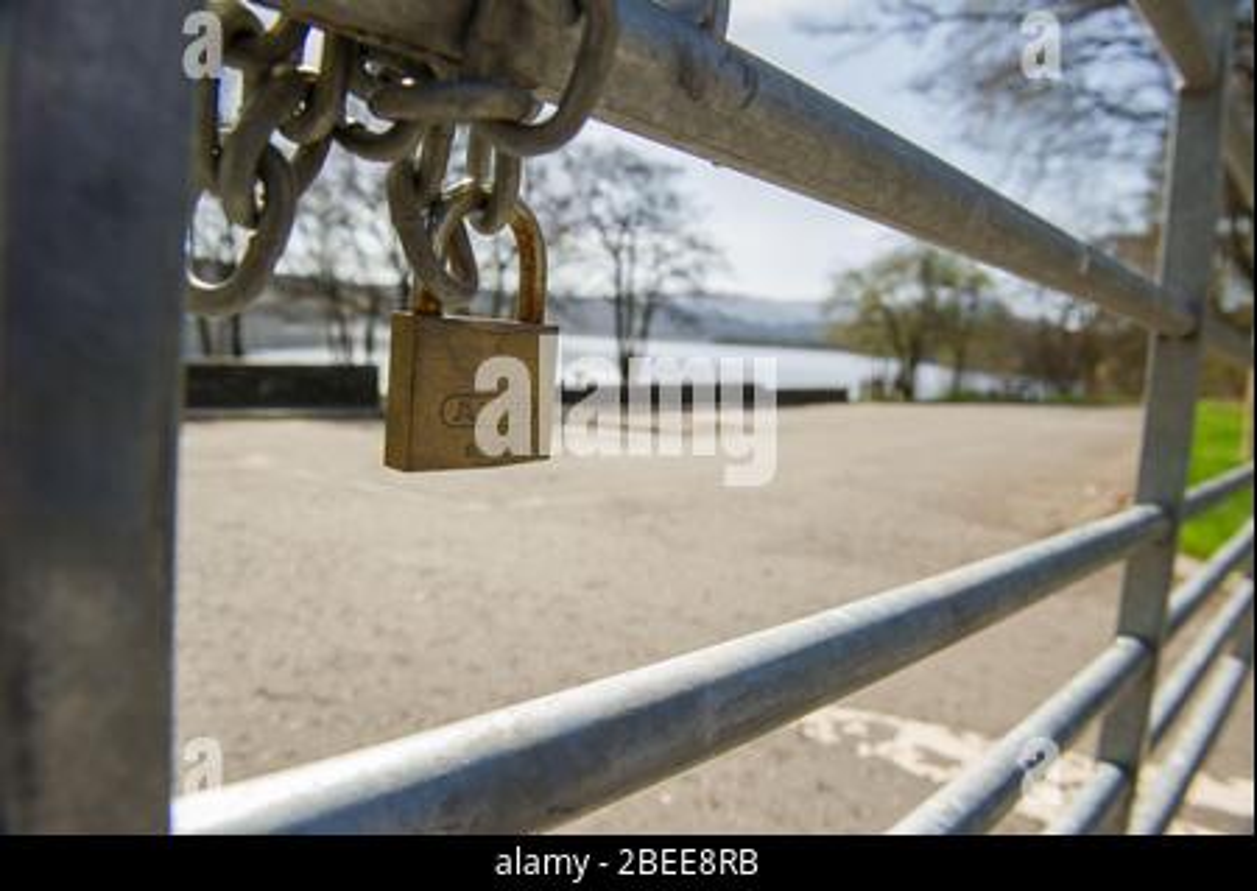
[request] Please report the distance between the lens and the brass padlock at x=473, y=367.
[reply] 36.9 cm
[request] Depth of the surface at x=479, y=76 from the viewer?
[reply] 31.8 cm
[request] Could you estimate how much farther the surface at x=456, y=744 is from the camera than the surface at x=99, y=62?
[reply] 9.0 cm
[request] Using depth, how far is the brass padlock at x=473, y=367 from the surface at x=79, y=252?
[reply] 13.8 cm
